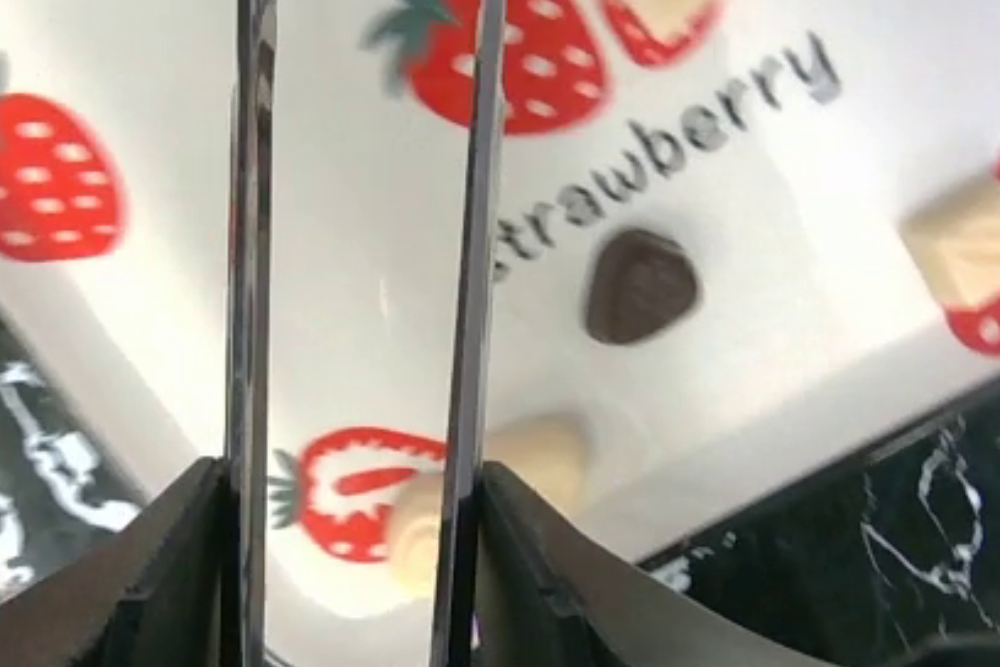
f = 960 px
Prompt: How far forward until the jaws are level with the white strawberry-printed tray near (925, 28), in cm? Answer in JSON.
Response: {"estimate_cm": 14.0}

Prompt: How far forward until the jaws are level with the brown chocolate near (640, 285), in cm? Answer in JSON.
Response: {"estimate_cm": 10.1}

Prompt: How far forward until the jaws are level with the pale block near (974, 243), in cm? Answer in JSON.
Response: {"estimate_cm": 10.1}

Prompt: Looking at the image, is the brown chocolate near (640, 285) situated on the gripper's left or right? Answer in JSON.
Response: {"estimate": "right"}

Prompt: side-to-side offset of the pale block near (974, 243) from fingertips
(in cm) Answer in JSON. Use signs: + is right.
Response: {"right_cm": 16.3}

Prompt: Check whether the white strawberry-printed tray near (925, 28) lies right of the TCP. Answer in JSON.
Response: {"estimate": true}

